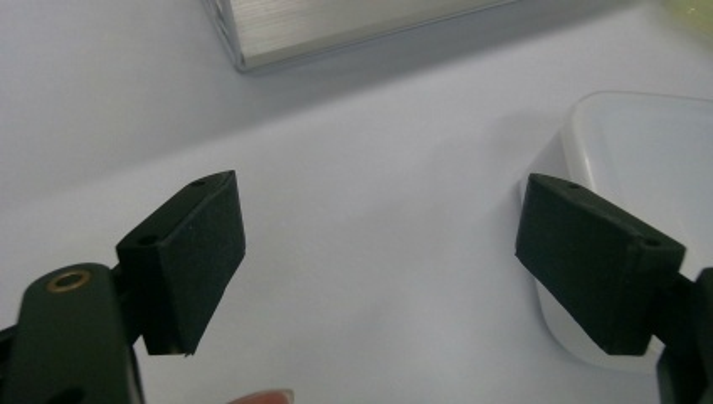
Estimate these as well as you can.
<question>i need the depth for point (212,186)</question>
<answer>about 0.092 m</answer>
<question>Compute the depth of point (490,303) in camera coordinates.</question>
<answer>about 0.188 m</answer>
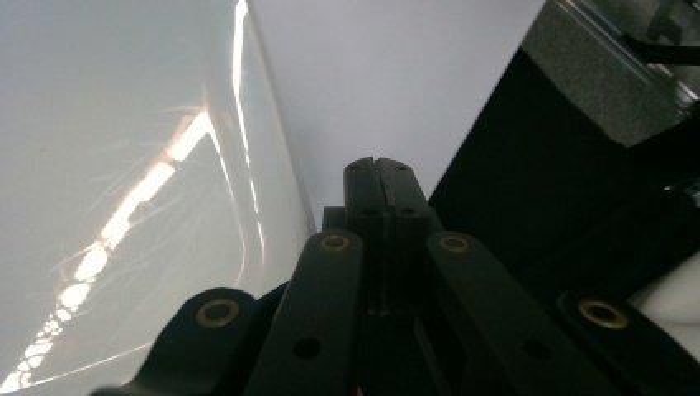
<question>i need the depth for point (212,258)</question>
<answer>about 0.132 m</answer>
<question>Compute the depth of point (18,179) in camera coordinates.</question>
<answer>about 0.121 m</answer>
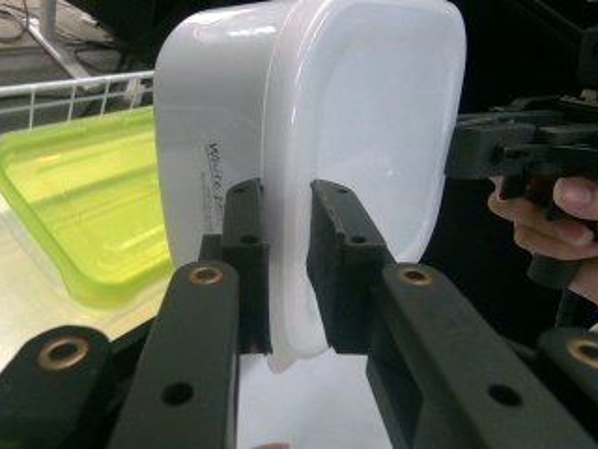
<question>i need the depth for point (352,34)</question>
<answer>about 0.119 m</answer>
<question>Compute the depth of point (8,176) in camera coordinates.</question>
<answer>about 0.191 m</answer>
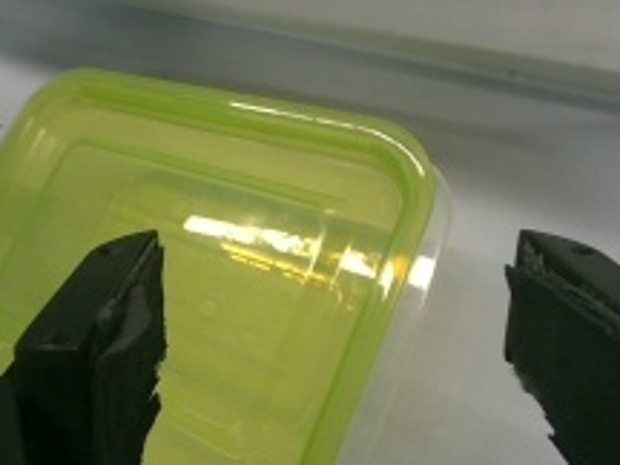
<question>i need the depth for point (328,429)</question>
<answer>about 0.137 m</answer>
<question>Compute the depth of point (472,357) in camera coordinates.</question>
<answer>about 0.182 m</answer>
